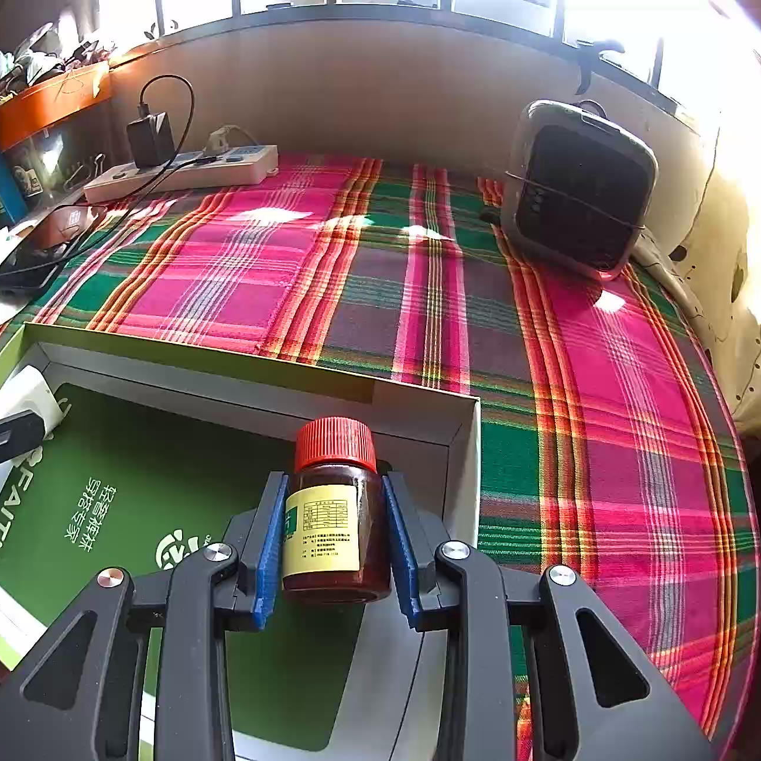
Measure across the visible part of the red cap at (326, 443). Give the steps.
True size ≈ 2.5 cm
Opposite edges: (296, 443), (372, 444)
Size in pixels = sqrt((372 - 296)^2 + (444 - 443)^2) = 76 px
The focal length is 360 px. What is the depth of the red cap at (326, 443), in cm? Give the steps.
Distance from the camera = focal length * true size / size in pixels = 360 * 2.5 / 76 = 11.8 cm
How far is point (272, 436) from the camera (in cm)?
15.0
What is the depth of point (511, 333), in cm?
19.2
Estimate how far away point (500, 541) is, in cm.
12.3
